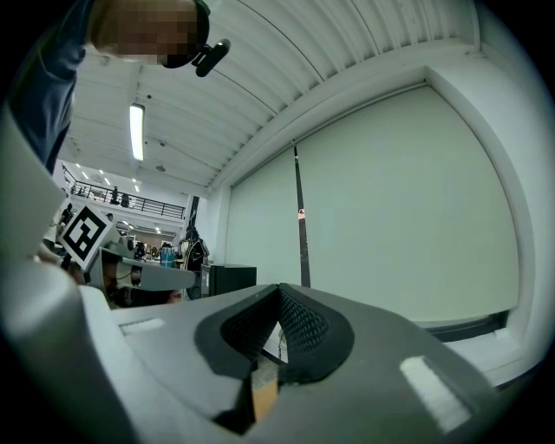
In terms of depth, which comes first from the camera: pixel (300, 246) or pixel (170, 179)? pixel (300, 246)
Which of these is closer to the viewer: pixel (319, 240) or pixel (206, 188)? pixel (319, 240)
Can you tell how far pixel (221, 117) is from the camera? 4.6 feet
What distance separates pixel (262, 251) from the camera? 5.3 feet
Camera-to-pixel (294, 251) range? 4.2 feet
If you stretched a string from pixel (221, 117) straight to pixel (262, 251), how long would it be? 6.1 feet
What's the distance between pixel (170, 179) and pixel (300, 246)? 11.1 feet
